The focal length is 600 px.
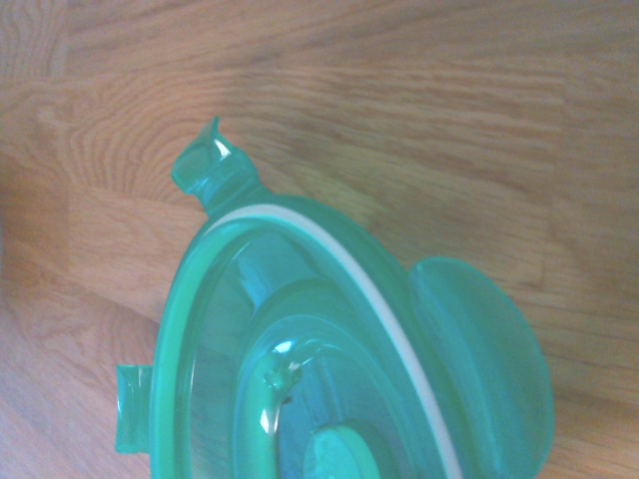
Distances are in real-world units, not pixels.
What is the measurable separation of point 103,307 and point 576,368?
0.22 meters

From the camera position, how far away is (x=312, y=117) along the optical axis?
0.18m

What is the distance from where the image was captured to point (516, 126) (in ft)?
0.46

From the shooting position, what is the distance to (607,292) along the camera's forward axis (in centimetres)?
12.9

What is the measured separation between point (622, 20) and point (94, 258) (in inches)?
9.71

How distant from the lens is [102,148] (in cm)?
27.8

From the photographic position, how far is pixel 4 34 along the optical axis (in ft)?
1.14

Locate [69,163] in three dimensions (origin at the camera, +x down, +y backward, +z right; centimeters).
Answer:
(-3.5, -30.3, -12.5)

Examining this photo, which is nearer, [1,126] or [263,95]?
[263,95]

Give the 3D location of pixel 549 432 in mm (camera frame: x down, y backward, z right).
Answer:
(45, -139, 52)

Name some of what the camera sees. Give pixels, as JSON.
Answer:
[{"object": "lid", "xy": [329, 329]}]

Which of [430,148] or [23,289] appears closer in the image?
[430,148]

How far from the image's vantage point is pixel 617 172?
0.12 m

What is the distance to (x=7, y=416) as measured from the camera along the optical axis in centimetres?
39.5

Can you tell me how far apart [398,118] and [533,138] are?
3.8cm

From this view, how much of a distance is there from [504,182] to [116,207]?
0.19 metres

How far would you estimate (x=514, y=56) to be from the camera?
0.452 ft

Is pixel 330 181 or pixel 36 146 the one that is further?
pixel 36 146
